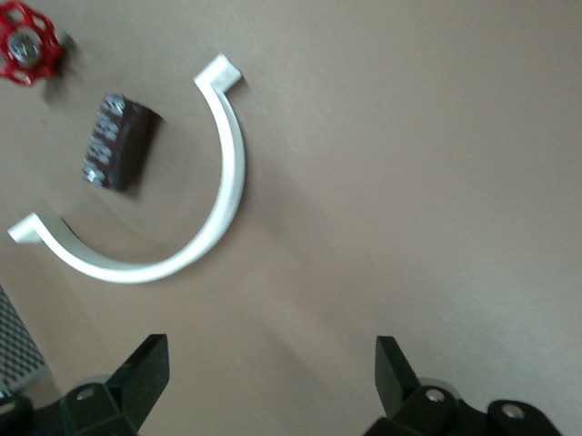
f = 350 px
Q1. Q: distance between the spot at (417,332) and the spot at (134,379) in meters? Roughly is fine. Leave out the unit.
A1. 0.19

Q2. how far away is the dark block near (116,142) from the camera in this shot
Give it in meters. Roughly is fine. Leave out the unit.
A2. 0.23

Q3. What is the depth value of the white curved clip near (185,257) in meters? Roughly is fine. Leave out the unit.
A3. 0.23

